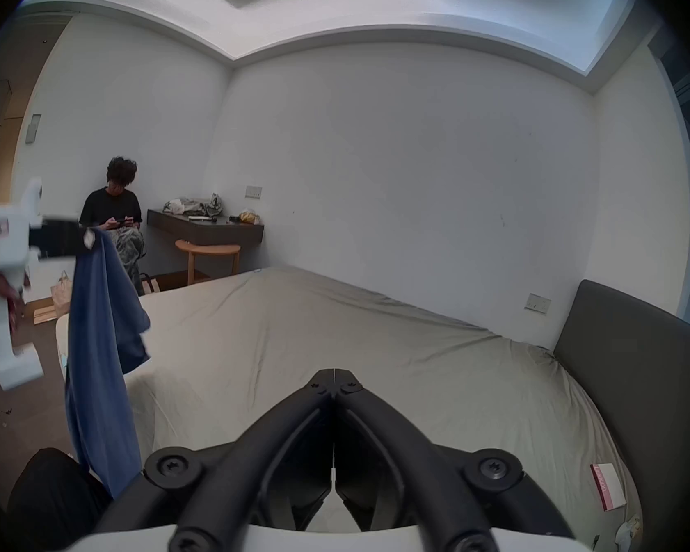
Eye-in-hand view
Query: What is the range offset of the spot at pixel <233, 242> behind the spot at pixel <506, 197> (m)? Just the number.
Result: 0.39
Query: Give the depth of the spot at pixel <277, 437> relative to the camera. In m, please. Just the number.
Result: 0.06
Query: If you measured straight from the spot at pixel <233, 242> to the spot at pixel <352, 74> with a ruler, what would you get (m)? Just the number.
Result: 1.52
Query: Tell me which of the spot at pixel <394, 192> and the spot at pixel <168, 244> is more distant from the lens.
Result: spot at pixel <168, 244>
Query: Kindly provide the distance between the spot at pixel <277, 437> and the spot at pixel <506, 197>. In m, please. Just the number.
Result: 1.51
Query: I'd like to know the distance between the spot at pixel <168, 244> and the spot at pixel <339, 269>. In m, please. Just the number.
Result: 1.69
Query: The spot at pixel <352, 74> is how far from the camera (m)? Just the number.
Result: 1.28
